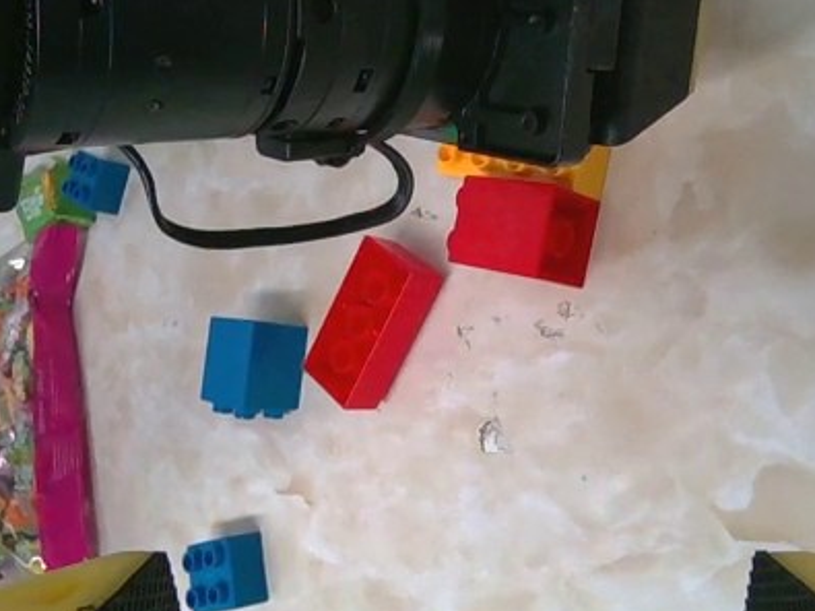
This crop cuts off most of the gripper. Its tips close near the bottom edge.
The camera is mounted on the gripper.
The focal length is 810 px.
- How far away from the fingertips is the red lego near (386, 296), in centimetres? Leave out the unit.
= 23.1
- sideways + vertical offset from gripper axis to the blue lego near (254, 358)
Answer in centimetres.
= 8.8 left, then 10.9 down
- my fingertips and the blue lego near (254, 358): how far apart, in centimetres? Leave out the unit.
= 27.3
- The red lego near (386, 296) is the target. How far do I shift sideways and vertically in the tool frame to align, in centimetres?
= 2.8 left, then 7.1 down
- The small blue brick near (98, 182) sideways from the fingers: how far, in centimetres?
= 21.2 left
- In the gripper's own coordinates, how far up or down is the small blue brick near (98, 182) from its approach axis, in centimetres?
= 8.1 down
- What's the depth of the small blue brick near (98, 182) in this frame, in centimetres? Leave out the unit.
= 47.7
